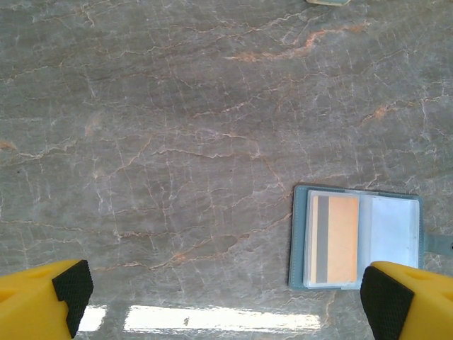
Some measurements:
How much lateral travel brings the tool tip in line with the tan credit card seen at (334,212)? Right by 11.0 centimetres.
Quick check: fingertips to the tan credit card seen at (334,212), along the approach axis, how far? About 16.9 centimetres.
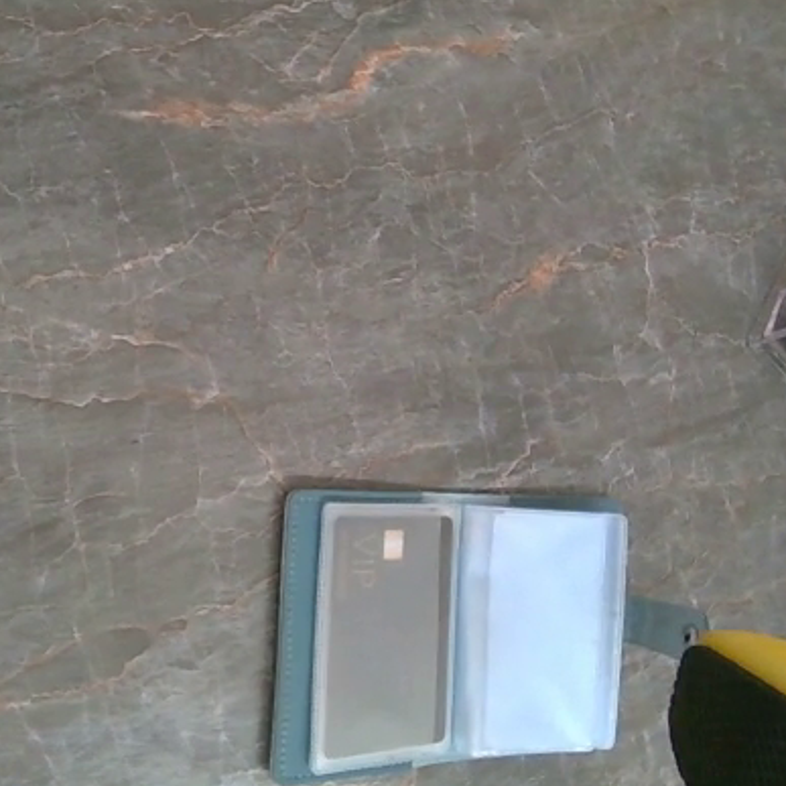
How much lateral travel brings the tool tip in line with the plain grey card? Right by 3.8 centimetres.
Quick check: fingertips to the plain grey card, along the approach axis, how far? About 16.0 centimetres.
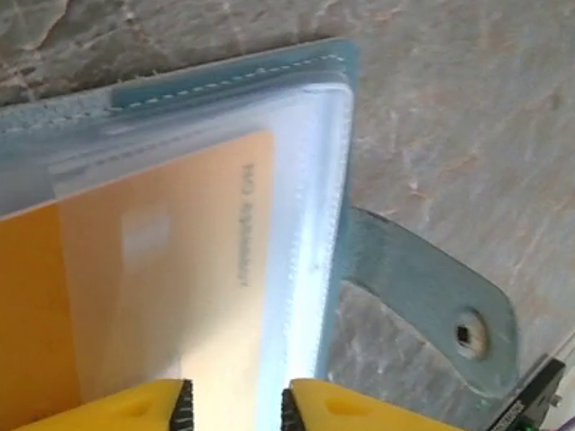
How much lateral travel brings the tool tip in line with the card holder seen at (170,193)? Left by 1.0 centimetres.
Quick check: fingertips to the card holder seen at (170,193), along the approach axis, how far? About 0.7 centimetres.
